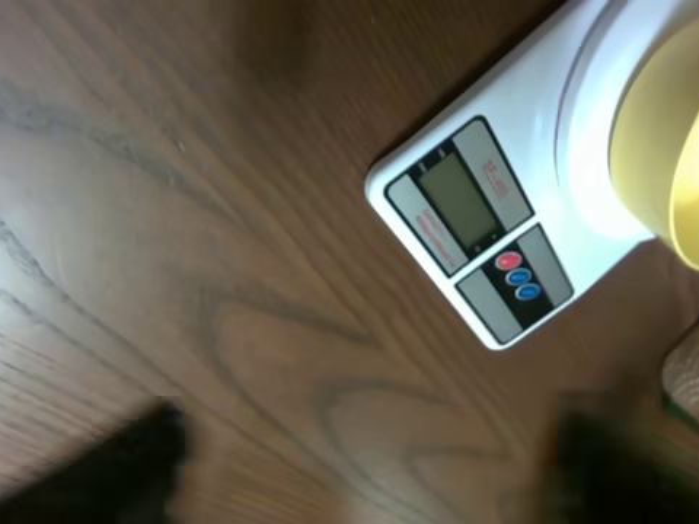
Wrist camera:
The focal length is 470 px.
[request] Point (683, 109) further away than the scale @ (490, 219)? (Y/N)
[reply] N.
[request] Let me know whether point (184, 29) is farther from the camera than 0.1 meters. (Y/N)
[reply] Y.
[request] please estimate depth for point (89, 44)
(Unit: metres)
[reply] 0.162 meters.
[request] Range to point (358, 131)? (Unit: metres)
[reply] 0.208 meters.
[request] From this vantage point, how far off is point (347, 450)? (Unit: metres)
[reply] 0.301 meters.
